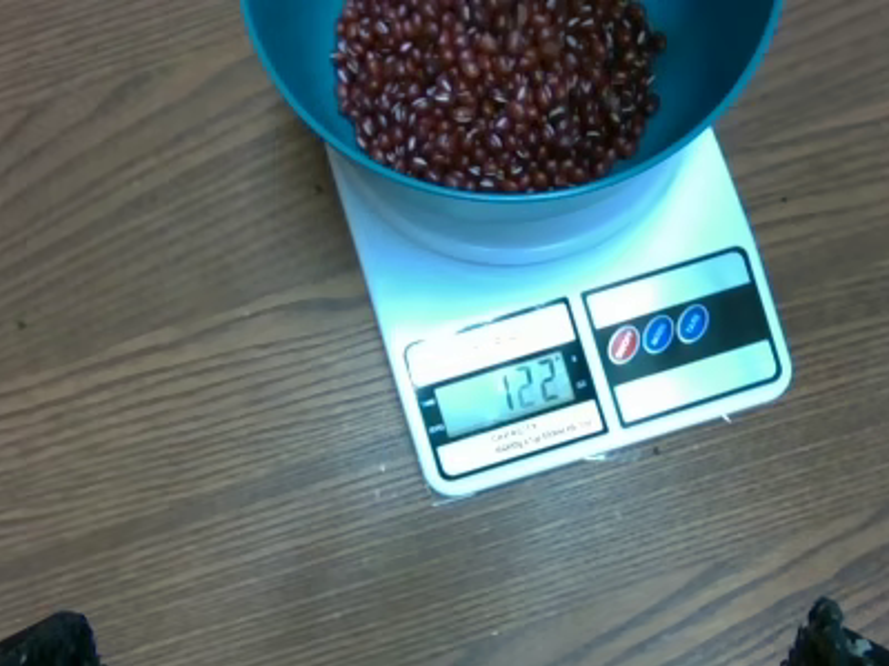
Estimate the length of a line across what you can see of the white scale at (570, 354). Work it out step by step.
Real size: about 15.2 cm
Edges: (381, 328), (748, 221)
Apparent size = sqrt((748 - 381)^2 + (328 - 221)^2) = 382 px
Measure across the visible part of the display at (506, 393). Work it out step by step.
Real size: about 5.1 cm
Edges: (443, 414), (568, 374)
Apparent size = sqrt((568 - 443)^2 + (414 - 374)^2) = 131 px
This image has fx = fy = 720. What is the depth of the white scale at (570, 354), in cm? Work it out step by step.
Distance = focal length * real size / apparent size = 720 * 15.2 / 382 = 28.6 cm
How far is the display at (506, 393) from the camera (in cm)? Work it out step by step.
Distance = focal length * real size / apparent size = 720 * 5.1 / 131 = 28.0 cm
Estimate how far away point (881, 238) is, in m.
0.306
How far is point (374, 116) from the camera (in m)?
0.260
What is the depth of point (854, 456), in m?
0.295
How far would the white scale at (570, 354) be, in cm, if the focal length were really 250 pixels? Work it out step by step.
Distance = focal length * real size / apparent size = 250 * 15.2 / 382 = 9.9 cm
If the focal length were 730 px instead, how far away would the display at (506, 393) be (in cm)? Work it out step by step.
Distance = focal length * real size / apparent size = 730 * 5.1 / 131 = 28.4 cm
